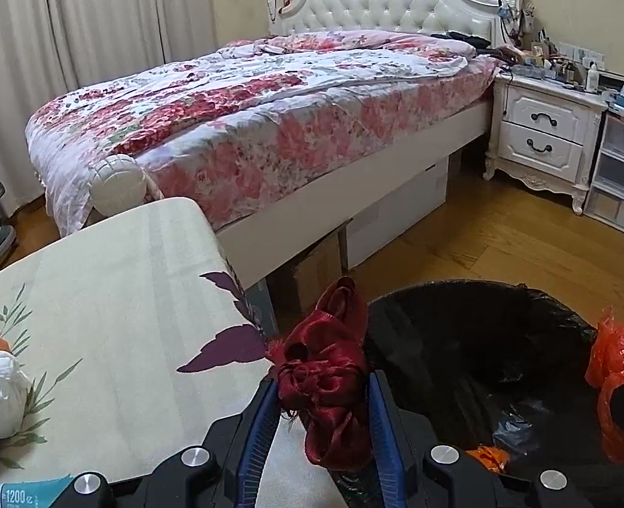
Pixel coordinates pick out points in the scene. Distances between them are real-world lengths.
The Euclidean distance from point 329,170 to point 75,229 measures 58.2 centimetres.
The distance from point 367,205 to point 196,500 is 103.5 centimetres.
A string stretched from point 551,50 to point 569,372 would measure 190.7 centimetres.
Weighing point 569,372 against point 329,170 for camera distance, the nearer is point 569,372.
